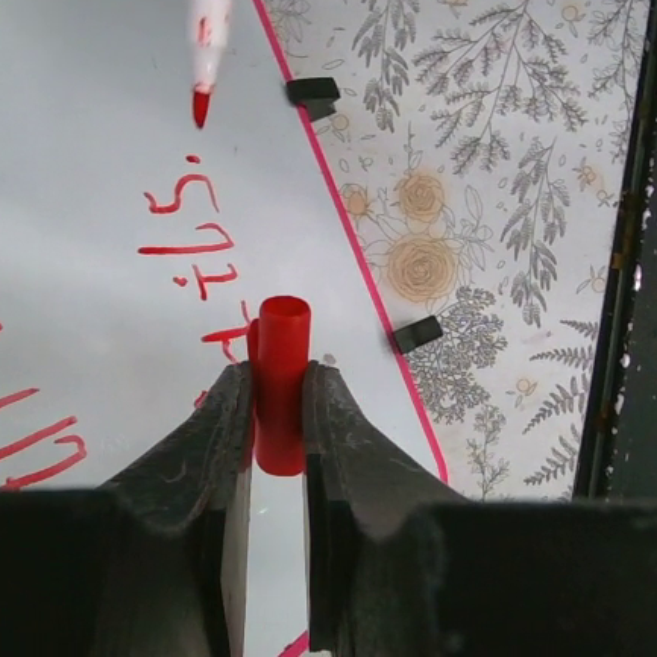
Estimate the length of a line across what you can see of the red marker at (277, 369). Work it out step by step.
Real span ≈ 3.8 cm
Opposite edges: (273, 474), (281, 296)
Span in pixels = √((281 - 273)² + (474 - 296)²) = 178 px
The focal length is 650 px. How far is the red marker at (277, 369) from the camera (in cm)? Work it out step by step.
Depth = focal length × real span / span in pixels = 650 × 3.8 / 178 = 13.9 cm
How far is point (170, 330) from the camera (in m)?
0.268
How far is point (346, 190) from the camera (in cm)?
38.6
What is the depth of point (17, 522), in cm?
3.3
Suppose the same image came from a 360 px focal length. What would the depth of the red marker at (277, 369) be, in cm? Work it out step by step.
Depth = focal length × real span / span in pixels = 360 × 3.8 / 178 = 7.7 cm
